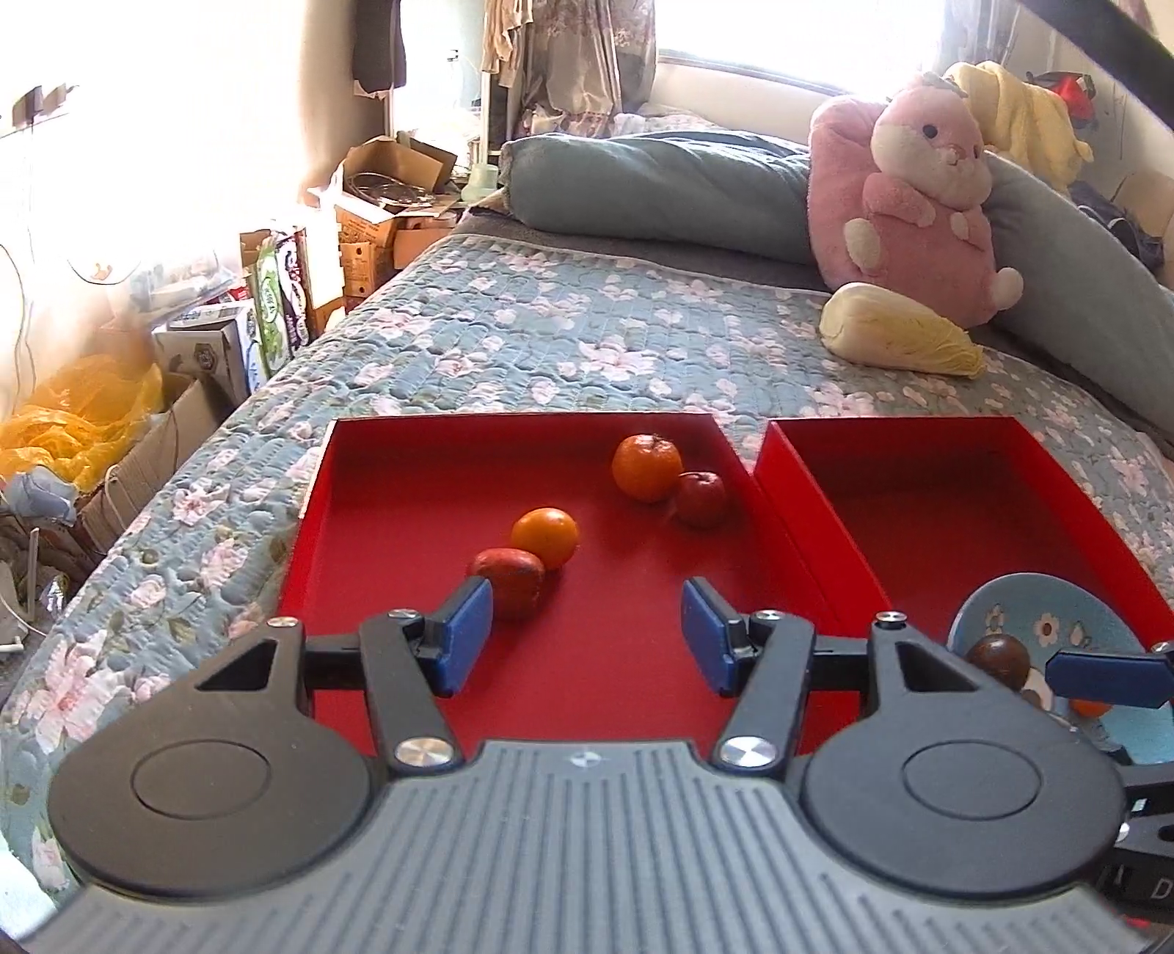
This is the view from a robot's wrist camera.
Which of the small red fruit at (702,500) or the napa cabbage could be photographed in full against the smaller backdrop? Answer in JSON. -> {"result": "the small red fruit"}
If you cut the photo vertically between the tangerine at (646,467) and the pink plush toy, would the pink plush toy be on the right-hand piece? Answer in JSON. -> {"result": "yes"}
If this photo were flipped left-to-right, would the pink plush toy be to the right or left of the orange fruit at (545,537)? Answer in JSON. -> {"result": "left"}
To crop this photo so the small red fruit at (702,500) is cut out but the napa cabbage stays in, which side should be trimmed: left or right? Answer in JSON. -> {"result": "left"}
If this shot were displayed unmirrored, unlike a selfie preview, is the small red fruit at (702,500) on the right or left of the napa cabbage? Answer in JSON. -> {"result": "left"}
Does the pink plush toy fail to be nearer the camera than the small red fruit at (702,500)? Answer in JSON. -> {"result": "yes"}
